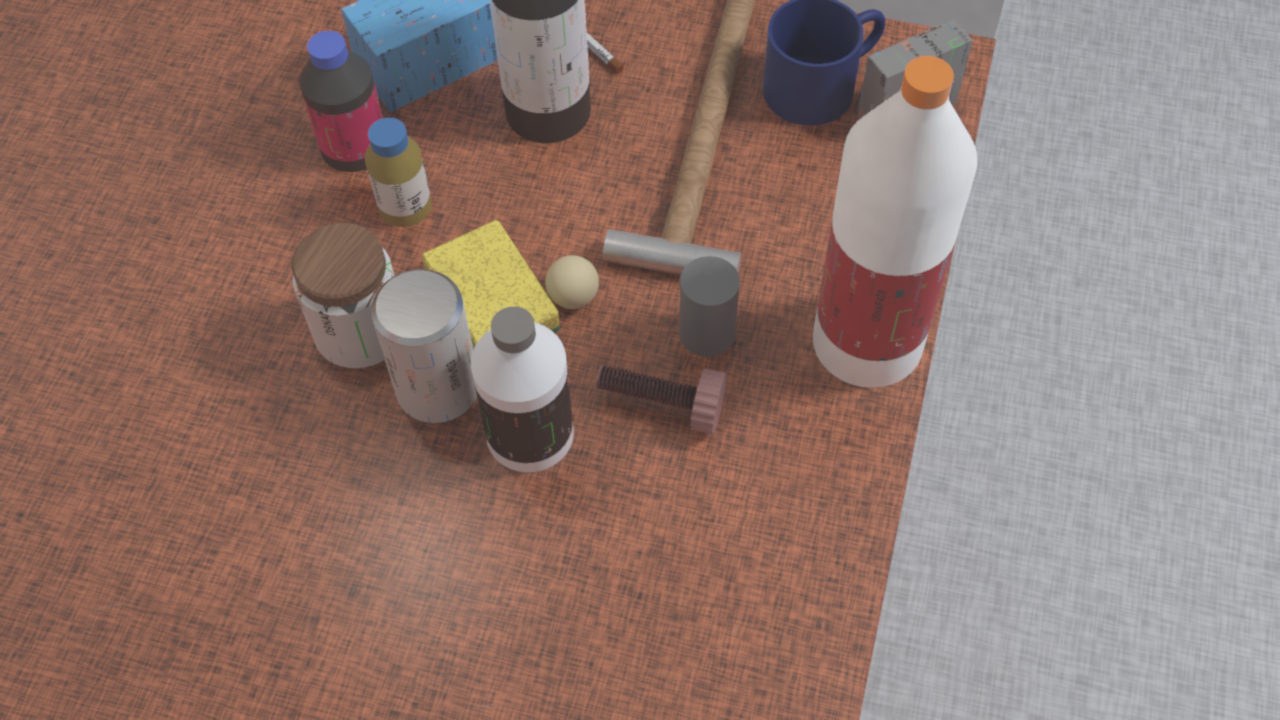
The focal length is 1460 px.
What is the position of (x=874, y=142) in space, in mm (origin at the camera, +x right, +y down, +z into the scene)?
(151, -140, 944)

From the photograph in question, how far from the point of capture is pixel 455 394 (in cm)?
110.5

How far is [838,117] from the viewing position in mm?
1289

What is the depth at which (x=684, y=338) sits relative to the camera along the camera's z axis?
1159 millimetres

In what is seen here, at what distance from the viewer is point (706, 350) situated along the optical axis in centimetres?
115.6

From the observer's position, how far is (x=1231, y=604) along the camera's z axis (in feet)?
5.997

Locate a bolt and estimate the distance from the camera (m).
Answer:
[672,393], 1.112 m

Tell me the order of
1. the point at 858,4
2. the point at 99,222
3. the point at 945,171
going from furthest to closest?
the point at 858,4 → the point at 99,222 → the point at 945,171

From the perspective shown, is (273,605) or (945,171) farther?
(273,605)

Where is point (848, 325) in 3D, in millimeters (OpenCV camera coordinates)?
(155, -26, 1087)

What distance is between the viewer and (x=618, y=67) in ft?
4.301

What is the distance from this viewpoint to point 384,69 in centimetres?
125.3

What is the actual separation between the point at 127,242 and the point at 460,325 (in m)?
0.358

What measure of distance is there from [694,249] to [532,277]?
0.133m

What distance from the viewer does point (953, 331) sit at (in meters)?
2.040

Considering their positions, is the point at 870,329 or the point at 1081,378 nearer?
the point at 870,329

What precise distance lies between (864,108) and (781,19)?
105mm

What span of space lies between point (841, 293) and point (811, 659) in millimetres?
263
